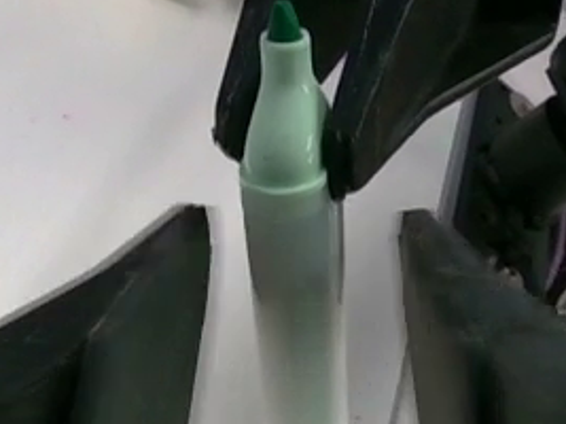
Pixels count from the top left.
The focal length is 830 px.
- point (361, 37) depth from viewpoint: 5 in
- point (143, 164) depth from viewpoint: 15 in
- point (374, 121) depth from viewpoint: 5 in
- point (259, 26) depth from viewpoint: 5 in
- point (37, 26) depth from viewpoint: 15 in
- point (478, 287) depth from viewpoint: 4 in
